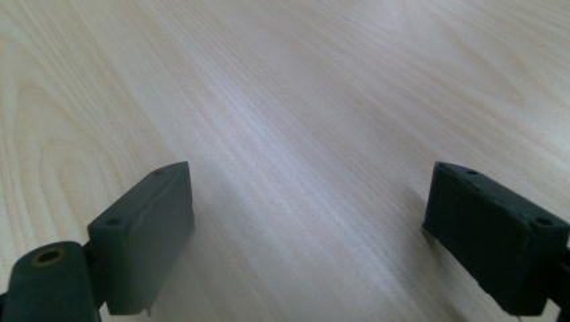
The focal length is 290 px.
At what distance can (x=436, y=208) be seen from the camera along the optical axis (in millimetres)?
84

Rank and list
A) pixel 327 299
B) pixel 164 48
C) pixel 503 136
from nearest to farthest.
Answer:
1. pixel 327 299
2. pixel 503 136
3. pixel 164 48

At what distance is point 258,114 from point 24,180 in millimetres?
93

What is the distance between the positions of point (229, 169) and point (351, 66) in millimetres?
76

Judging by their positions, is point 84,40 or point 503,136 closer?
point 503,136

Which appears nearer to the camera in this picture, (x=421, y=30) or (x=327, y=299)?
(x=327, y=299)

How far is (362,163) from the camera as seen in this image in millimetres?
113

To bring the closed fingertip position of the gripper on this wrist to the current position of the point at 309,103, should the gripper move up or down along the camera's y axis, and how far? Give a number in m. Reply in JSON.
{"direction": "up", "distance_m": 0.031}

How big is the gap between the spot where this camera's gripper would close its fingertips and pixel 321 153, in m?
0.011

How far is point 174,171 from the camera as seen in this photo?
3.21 inches

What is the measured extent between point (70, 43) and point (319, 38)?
0.412 feet

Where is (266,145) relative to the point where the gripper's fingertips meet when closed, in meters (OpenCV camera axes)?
(-0.016, -0.013, 0.005)

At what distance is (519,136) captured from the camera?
11.9 cm

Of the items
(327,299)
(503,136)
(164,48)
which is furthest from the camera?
(164,48)

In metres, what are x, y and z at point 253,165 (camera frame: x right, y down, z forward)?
(-0.012, 0.002, 0.113)

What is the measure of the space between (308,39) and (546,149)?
4.44 inches

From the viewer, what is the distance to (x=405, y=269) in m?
0.095

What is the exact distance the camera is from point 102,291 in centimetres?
6.0

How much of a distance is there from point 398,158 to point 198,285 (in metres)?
0.085

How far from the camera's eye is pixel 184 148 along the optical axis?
11.7 cm

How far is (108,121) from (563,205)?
0.180 metres

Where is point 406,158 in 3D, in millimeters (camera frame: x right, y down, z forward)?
(48, -1, 114)

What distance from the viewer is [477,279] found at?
0.071 m

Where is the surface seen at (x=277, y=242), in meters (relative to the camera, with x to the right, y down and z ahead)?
(-0.002, 0.028, 0.099)

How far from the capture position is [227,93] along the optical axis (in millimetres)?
130

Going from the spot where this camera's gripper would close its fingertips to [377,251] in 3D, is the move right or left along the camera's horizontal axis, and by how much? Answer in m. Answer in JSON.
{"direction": "right", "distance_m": 0.022}

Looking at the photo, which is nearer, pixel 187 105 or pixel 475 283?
pixel 475 283
